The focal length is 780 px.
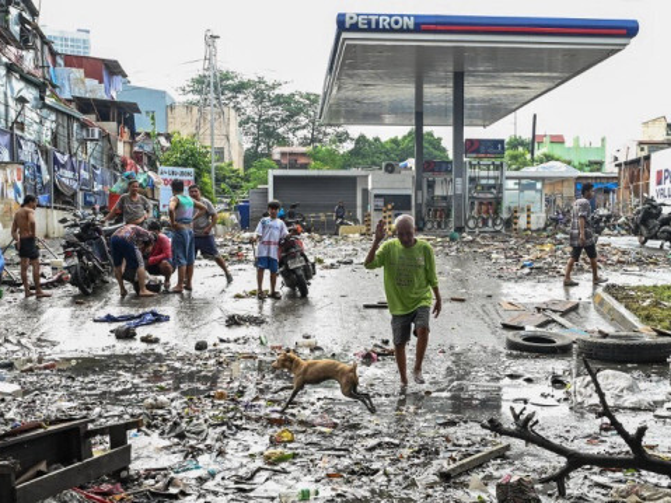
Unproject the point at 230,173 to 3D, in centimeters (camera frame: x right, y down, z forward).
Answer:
(-756, -566, 5708)

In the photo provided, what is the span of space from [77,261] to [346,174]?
31167mm

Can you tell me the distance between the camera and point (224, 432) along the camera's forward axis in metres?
5.49

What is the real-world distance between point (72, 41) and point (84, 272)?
5320 cm

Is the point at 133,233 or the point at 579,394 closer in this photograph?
the point at 579,394

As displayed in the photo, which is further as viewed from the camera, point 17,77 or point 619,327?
point 17,77

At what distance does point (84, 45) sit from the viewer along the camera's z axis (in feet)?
201

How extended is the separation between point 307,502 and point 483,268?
1335 cm

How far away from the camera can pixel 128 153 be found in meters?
48.3

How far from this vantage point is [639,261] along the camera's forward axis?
1776cm

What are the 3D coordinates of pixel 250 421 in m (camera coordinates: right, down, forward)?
(-0.62, 1.24, 5.77)

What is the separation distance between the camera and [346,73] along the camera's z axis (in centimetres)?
2916

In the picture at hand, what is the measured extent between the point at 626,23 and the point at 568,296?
14.4 metres

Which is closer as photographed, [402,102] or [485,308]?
[485,308]

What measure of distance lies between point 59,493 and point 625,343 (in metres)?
5.89

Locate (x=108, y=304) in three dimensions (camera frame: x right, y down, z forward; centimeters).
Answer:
(-330, 77, 1161)

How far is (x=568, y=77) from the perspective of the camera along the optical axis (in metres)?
29.5

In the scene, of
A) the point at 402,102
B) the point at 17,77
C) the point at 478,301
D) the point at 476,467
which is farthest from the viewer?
the point at 402,102

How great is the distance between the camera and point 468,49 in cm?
2540

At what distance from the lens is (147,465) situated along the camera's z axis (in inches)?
188

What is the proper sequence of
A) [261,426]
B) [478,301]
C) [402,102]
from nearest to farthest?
[261,426] → [478,301] → [402,102]

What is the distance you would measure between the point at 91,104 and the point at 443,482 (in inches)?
1806

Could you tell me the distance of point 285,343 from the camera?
8992 mm
